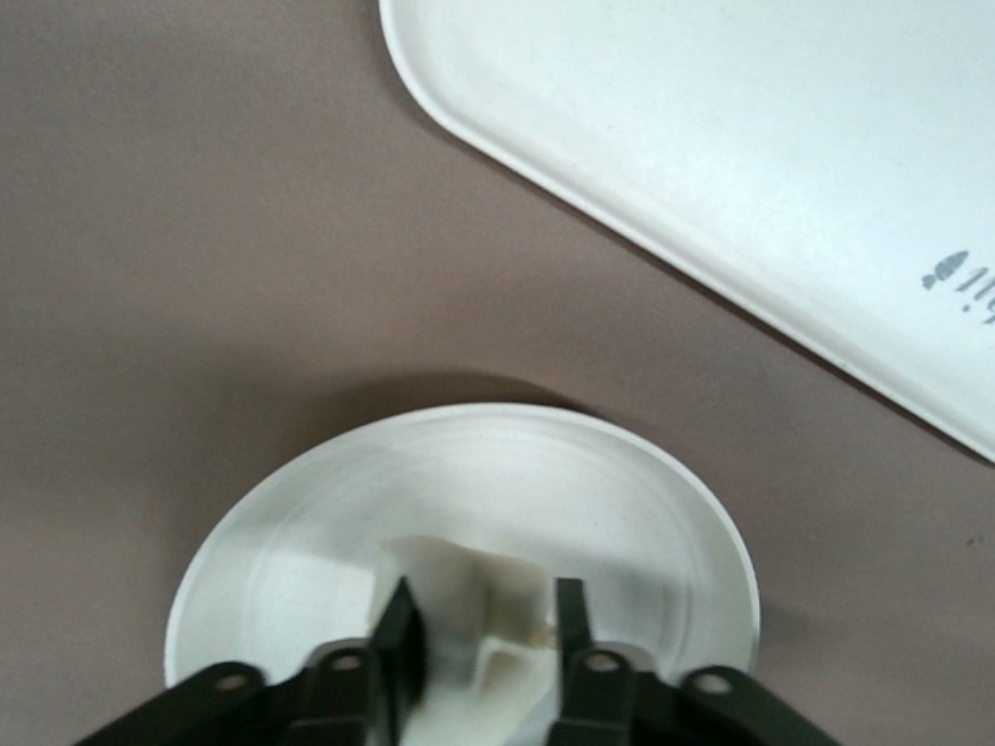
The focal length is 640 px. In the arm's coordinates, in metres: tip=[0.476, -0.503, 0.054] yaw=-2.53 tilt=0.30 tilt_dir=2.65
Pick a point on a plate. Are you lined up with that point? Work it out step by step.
Plate: at (491, 491)
Spot straight below the gripper: (489, 639)
Gap right in the image ~ 0.006 m
Gap up in the image ~ 0.017 m
Image right, in the arm's axes = (cos(yaw), sin(yaw)) = (cos(-2.53), sin(-2.53)) = (-0.819, -0.574)
Image up, in the arm's axes = (-sin(yaw), cos(yaw)) = (0.574, -0.819)
Move = gap right * image right + gap up * image up = 0.006 * (-0.819, -0.574) + 0.017 * (0.574, -0.819) = (0.005, -0.017) m
New position = tip + move = (0.476, -0.503) + (0.005, -0.017) = (0.481, -0.520) m
Length of the move = sqrt(0.005**2 + (-0.017)**2) = 0.018 m
Lined up (within 0.02 m)? 0.018 < 0.02, so yes
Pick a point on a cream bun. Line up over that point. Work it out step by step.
Cream bun: at (490, 656)
Spot straight below the gripper: (489, 639)
Gap right in the image ~ -0.001 m
Gap up in the image ~ 0.016 m (measured in the arm's xy plane; from this camera angle, the point appears below the landing spot)
Image right, in the arm's axes = (cos(yaw), sin(yaw)) = (cos(-2.53), sin(-2.53)) = (-0.819, -0.574)
Image up, in the arm's axes = (-sin(yaw), cos(yaw)) = (0.574, -0.819)
Move = gap right * image right + gap up * image up = -0.001 * (-0.819, -0.574) + 0.016 * (0.574, -0.819) = (0.010, -0.013) m
New position = tip + move = (0.476, -0.503) + (0.010, -0.013) = (0.486, -0.516) m
Length of the move = sqrt(0.010**2 + (-0.013)**2) = 0.016 m
Lined up already (within 0.02 m)? 0.016 < 0.02, so yes
